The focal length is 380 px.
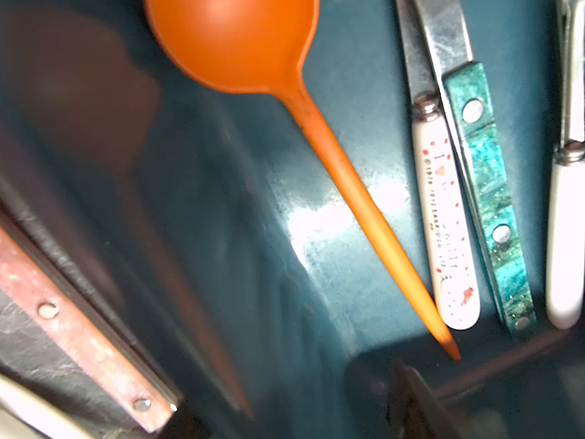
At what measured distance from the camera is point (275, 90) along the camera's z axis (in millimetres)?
105

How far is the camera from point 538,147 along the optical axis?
0.13 m

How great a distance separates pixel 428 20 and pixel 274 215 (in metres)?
0.07

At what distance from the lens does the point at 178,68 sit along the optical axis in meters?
0.10

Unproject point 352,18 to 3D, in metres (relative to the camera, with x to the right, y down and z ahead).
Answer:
(0.017, -0.054, 0.104)

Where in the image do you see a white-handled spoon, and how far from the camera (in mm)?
[446,218], 126 mm

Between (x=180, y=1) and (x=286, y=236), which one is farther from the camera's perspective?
(x=286, y=236)

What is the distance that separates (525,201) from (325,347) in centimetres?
8.8

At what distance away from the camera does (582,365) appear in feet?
0.51

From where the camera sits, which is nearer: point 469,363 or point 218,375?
point 218,375

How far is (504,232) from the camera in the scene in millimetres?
132

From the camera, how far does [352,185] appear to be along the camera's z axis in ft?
0.40

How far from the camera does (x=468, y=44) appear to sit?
0.334 feet

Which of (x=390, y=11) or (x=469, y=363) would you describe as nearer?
(x=390, y=11)

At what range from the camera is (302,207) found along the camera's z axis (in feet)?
0.42

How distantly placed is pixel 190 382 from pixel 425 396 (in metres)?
0.05

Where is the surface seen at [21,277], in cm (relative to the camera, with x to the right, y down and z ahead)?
(-8.0, 1.5, 12.0)

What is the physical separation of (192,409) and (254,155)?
6.7cm
